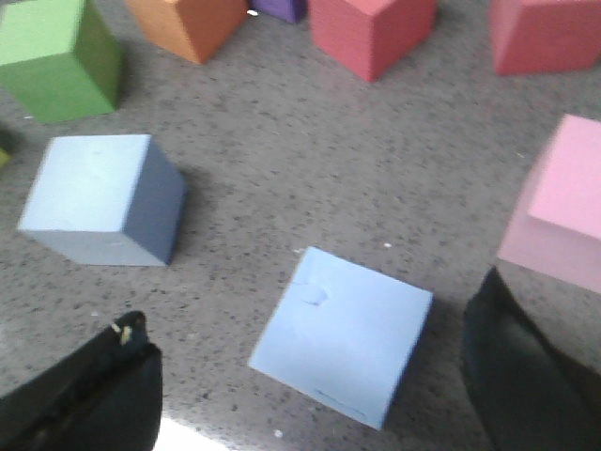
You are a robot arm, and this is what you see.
Operator: Suppose you drive the end effector forward by 4 inches. Would you still come up short of the block at (341, 334)?
(A) No
(B) Yes
Robot: A
Operator: am I lined up on the block at (341, 334) to within 1 inch
(A) No
(B) Yes
Robot: A
